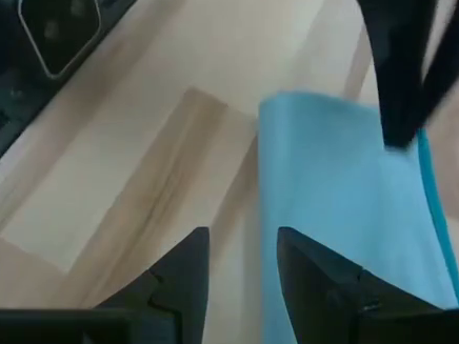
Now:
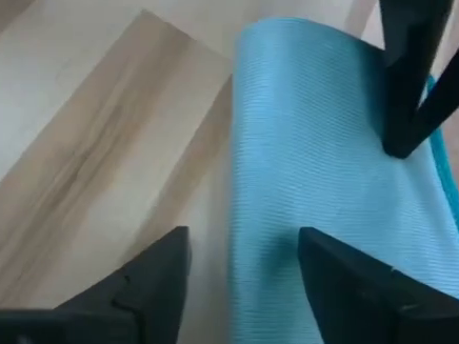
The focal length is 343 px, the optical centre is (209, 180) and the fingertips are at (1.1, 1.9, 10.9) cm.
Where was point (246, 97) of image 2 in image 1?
[268, 147]
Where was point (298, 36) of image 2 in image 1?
[305, 107]
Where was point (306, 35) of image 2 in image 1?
[313, 103]
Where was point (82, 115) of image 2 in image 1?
[153, 168]
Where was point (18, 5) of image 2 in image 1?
[104, 91]
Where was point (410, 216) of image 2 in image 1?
[397, 232]
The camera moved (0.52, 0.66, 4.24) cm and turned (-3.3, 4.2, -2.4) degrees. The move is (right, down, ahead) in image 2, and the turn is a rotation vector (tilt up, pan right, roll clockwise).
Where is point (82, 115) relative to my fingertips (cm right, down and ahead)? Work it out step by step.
Same point in image 1: (153, 168)
Lens distortion: small
With the camera's turn undone = (153, 168) rotated by (3.3, -4.2, 2.4) degrees = (128, 145)
Disparity in x = 128 - 82 = 46 px
Pixels from centre = 128 - 209 = -81 px
Depth = (focal length * move right - pixels from centre * move ahead) / disparity = (343 * 0.52 - (-81) * 4.24) / 46 = (178.36 - (-343.44)) / 46 = 521.8 / 46 = 11.3 cm
Right of the camera = (x - centre x) * depth / focal length = (82 - 209) * 11.3 / 343 = -4.2 cm
Down from the camera = (y - centre y) * depth / focal length = (115 - 180) * 11.3 / 343 = -2.1 cm
Offset = (right, down, depth) - fingertips = (-4.2, -2.1, 11.3) - (1.1, 1.9, 10.9) = (-5.3, -4.0, 0.4) cm
If I closed now, would that point be between the fingertips? no
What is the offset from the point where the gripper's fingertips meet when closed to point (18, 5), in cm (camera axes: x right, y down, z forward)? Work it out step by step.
Same point in image 1: (104, 91)
Lens distortion: small
With the camera's turn undone = (104, 91) rotated by (3.3, -4.2, 2.4) degrees = (78, 62)
Disparity in x = 78 - 18 = 60 px
Pixels from centre = 78 - 209 = -131 px
Depth = (focal length * move right - pixels from centre * move ahead) / disparity = (343 * 0.52 - (-131) * 4.24) / 60 = (178.36 - (-555.44)) / 60 = 733.8 / 60 = 12.2 cm
Right of the camera = (x - centre x) * depth / focal length = (18 - 209) * 12.2 / 343 = -6.8 cm
Down from the camera = (y - centre y) * depth / focal length = (5 - 180) * 12.2 / 343 = -6.2 cm
Offset = (right, down, depth) - fingertips = (-6.8, -6.2, 12.2) - (1.1, 1.9, 10.9) = (-7.9, -8.1, 1.3) cm
If I closed now, would that point be between the fingertips? no
